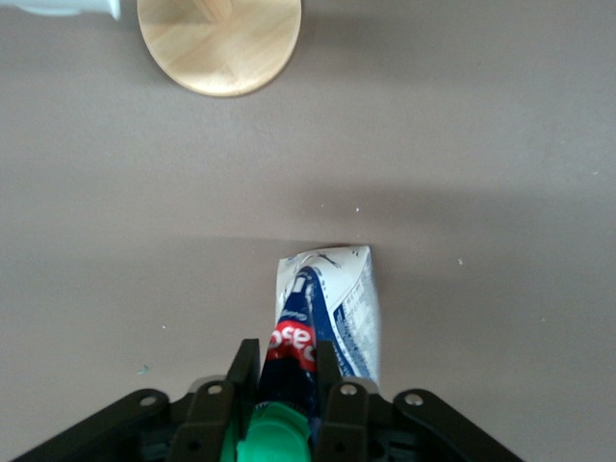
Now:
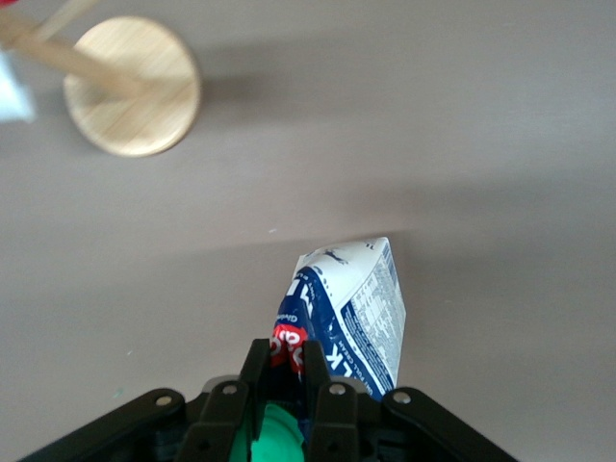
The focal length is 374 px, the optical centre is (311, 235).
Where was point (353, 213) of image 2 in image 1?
[455, 202]
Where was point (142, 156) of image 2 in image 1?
[220, 96]
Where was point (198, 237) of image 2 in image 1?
[269, 203]
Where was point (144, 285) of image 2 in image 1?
[195, 250]
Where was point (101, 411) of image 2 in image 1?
[123, 385]
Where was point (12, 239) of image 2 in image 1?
[48, 173]
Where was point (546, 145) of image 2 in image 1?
out of view
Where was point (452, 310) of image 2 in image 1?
[544, 329]
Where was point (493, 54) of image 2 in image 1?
out of view
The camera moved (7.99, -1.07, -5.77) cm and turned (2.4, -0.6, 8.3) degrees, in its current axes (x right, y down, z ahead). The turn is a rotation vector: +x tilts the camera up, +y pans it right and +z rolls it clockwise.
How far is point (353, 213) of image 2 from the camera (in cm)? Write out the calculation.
In image 1: (455, 202)
Lens distortion: small
With the camera's turn undone = (455, 202) rotated by (-2.4, 0.6, -8.3) degrees = (454, 197)
Disparity in x = 454 − 353 = 101 px
Pixels from centre = 454 − 311 = 143 px
Depth = (focal length × move right − pixels from centre × move ahead) / disparity = (374 × 7.99 − 143 × (-5.77)) / 101 = (2988.26 − (-825.11)) / 101 = 3813.37 / 101 = 37.8 cm
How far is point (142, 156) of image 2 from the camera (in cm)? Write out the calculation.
In image 1: (220, 96)
Lens distortion: small
With the camera's turn undone = (220, 96) rotated by (-2.4, 0.6, -8.3) degrees = (208, 128)
Disparity in x = 208 − 142 = 66 px
Pixels from centre = 208 − 311 = -103 px
Depth = (focal length × move right − pixels from centre × move ahead) / disparity = (374 × 7.99 − (-103) × (-5.77)) / 66 = (2988.26 − 594.31) / 66 = 2393.95 / 66 = 36.3 cm
